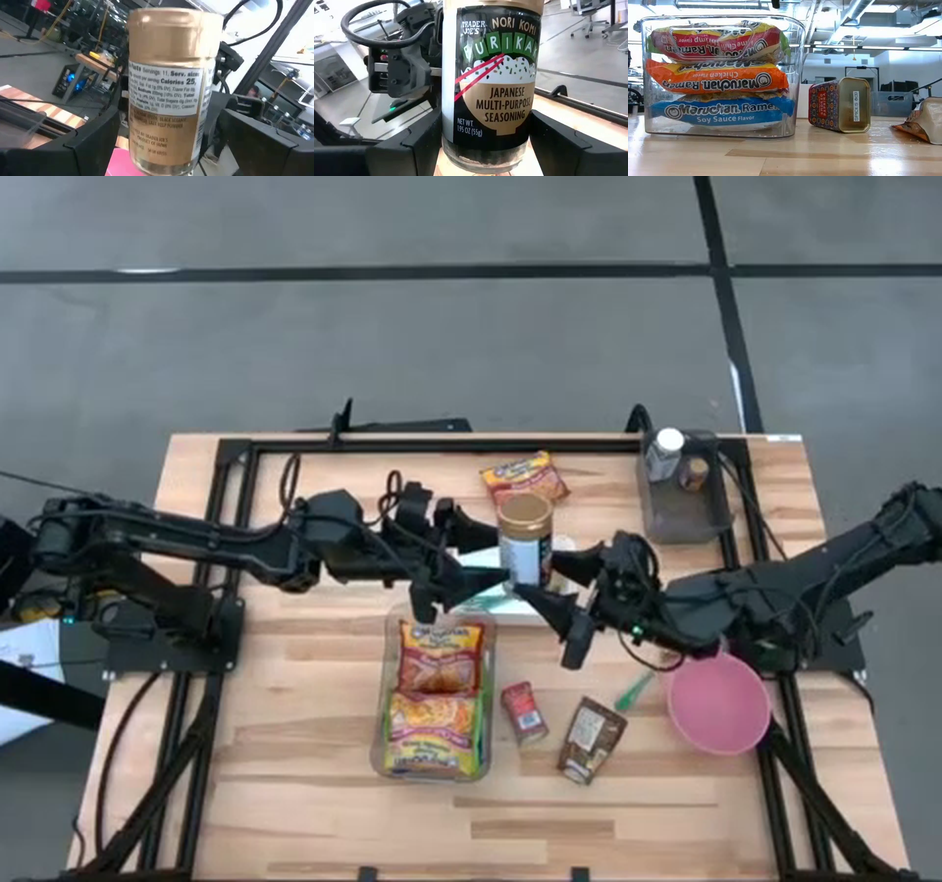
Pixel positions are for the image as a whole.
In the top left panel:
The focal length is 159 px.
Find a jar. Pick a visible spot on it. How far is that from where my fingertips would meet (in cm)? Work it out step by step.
Where the fingertips would meet: pixel (172, 117), depth ≈ 11.0 cm
Jar: pixel (167, 88), depth ≈ 8.9 cm
Ahead = object depth - fingertip depth = 8.9 - 11.0 = -2.1 cm
Right of the fingertips ≈ -0.5 cm
Down from the fingertips ≈ -2.0 cm
Distance = √(ahead² + right² + down²) = √((-2.1)² + (-0.5)² + (-2.0)²) = 2.9 cm
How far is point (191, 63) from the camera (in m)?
0.085
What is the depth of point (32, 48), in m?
3.510
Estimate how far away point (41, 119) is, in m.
0.479
